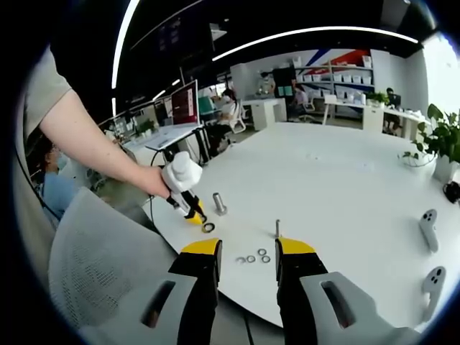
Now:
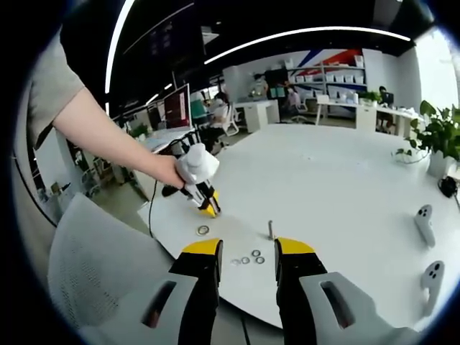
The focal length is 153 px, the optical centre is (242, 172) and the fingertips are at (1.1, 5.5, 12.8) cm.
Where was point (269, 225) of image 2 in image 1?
[277, 224]
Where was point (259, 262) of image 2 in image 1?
[264, 261]
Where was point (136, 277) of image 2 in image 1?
[139, 273]
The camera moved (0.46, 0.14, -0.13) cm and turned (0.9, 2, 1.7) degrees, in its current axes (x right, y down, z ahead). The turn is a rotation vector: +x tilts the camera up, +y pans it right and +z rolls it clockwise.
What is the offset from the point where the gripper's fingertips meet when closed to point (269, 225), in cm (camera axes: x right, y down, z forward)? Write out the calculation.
Match in image 1: (277, 224)
Lens distortion: small
With the camera's turn undone = (277, 224) rotated by (-0.9, -2, -1.7) degrees = (273, 225)
Shift in x = 273 − 269 = 4 px, too small to triangulate
Depth by eye ≈ 28.9 cm
Right of the camera ≈ 5.6 cm
Down from the camera ≈ 10.5 cm
From the fingertips = (right, down, depth) − fingertips = (5.6, 10.5, 28.9) − (1.1, 5.5, 12.8) = (4.5, 5.0, 16.1) cm
Is that point where the fingertips would close? no
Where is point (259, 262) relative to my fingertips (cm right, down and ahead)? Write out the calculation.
Match in image 1: (264, 261)
Lens distortion: too large to triangulate
Depth by eye ≈ 26.8 cm
Right of the camera ≈ 3.4 cm
Down from the camera ≈ 18.1 cm
From the fingertips = (right, down, depth) − fingertips = (3.4, 18.1, 26.8) − (1.1, 5.5, 12.8) = (2.3, 12.6, 14.0) cm
Is that point where the fingertips would close? no
